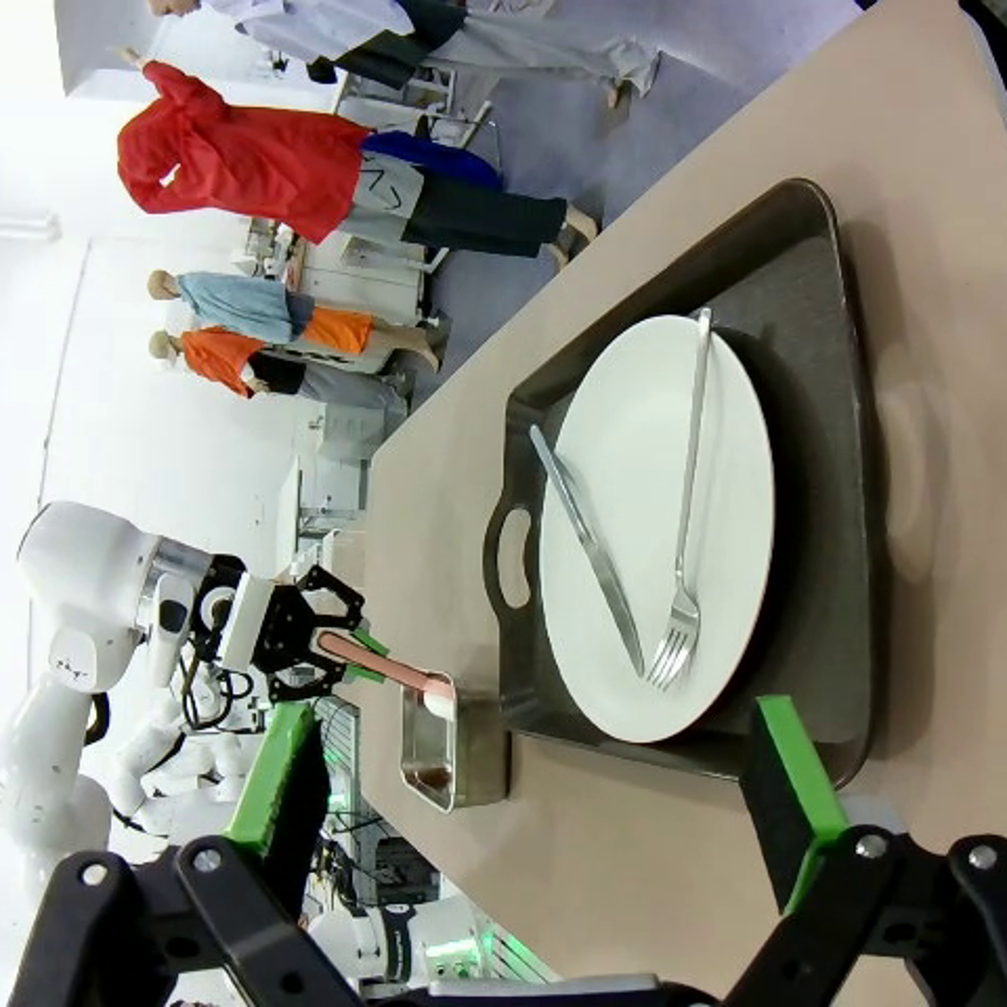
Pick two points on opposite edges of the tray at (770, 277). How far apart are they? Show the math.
True size ≈ 29.6 cm
Opposite edges: (683, 254), (683, 768)
Size in pixels = 768 - 254 = 514 px
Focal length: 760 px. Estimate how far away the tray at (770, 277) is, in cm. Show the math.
Depth = focal length * true size / size in pixels = 760 * 29.6 / 514 = 43.8 cm
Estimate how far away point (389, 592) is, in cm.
112.2
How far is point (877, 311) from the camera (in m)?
0.331
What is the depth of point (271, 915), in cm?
8.1
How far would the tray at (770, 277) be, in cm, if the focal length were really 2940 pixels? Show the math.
Depth = focal length * true size / size in pixels = 2940 * 29.6 / 514 = 169.3 cm
